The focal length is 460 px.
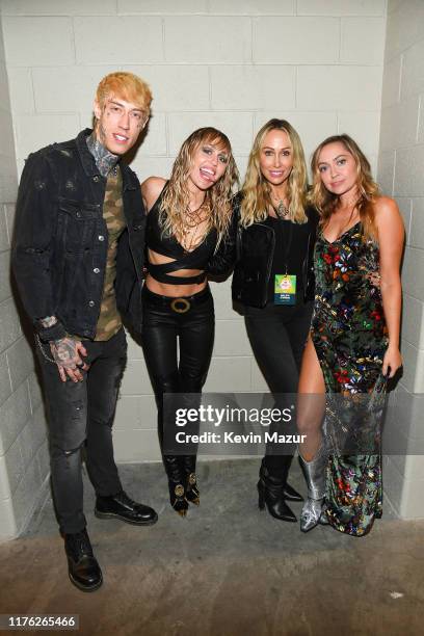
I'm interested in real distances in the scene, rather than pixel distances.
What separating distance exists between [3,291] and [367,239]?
1.81 metres

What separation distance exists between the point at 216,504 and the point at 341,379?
1.08m

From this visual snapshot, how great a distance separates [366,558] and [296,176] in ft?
6.36

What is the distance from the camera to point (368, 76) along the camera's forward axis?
8.75 ft

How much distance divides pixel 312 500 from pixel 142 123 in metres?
2.08

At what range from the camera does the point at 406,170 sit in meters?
2.41

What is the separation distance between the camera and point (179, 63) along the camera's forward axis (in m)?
2.59

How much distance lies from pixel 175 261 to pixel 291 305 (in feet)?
2.14

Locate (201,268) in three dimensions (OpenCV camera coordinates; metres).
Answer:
(-0.06, -0.27, 2.47)

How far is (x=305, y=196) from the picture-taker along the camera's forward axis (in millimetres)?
2395

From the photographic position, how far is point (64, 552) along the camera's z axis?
2.32 meters

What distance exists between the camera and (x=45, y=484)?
2.83 m

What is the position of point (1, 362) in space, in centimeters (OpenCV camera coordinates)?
(-106, 22, 231)

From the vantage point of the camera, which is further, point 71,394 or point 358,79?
point 358,79

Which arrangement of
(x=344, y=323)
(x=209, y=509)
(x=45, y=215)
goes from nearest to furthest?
1. (x=45, y=215)
2. (x=344, y=323)
3. (x=209, y=509)

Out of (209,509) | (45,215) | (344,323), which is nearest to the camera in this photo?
(45,215)

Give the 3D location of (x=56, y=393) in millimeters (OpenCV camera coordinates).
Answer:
(-682, 331, 2014)

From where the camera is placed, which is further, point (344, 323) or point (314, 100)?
point (314, 100)

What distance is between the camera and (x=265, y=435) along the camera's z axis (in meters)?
3.23

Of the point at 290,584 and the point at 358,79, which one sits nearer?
the point at 290,584

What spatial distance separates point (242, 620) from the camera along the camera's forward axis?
6.30 ft

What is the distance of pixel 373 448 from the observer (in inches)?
92.3

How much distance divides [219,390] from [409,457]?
1.22 meters
